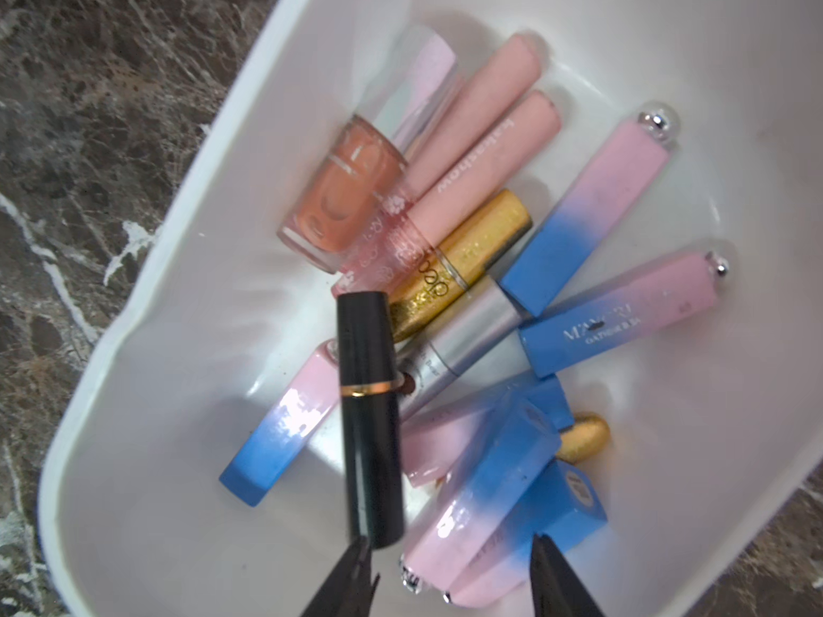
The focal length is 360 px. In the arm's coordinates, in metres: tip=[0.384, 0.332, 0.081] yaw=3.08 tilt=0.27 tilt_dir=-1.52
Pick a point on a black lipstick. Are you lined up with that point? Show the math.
Black lipstick: at (372, 431)
Spot straight below the gripper: (455, 434)
Gap right in the picture: about -0.027 m
Gap up in the picture: about 0.011 m
Picture right, in the arm's axes = (cos(yaw), sin(yaw)) = (cos(3.08), sin(3.08)) = (-0.998, 0.062)
Picture up, in the arm's axes = (-sin(yaw), cos(yaw)) = (-0.062, -0.998)
Move = gap right * picture right + gap up * picture up = -0.027 * (-0.998, 0.062) + 0.011 * (-0.062, -0.998) = (0.026, -0.013) m
Goal = tip + move = (0.384, 0.332) + (0.026, -0.013) = (0.410, 0.319) m
Distance to move = sqrt(0.026^2 + (-0.013)^2) = 0.029 m
Lined up (within 0.02 m)? 0.029 >= 0.02, so no
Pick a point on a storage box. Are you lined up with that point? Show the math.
Storage box: at (771, 166)
Spot straight below the gripper: (455, 434)
Gap right in the picture: about 0.102 m
Gap up in the picture: about 0.091 m
Picture right, in the arm's axes = (cos(yaw), sin(yaw)) = (cos(3.08), sin(3.08)) = (-0.998, 0.062)
Picture up, in the arm's axes = (-sin(yaw), cos(yaw)) = (-0.062, -0.998)
Move = gap right * picture right + gap up * picture up = 0.102 * (-0.998, 0.062) + 0.091 * (-0.062, -0.998) = (-0.107, -0.084) m
Goal = tip + move = (0.384, 0.332) + (-0.107, -0.084) = (0.277, 0.248) m
Distance to move = sqrt((-0.107)^2 + (-0.084)^2) = 0.136 m
Lined up (within 0.02 m)? 0.136 >= 0.02, so no
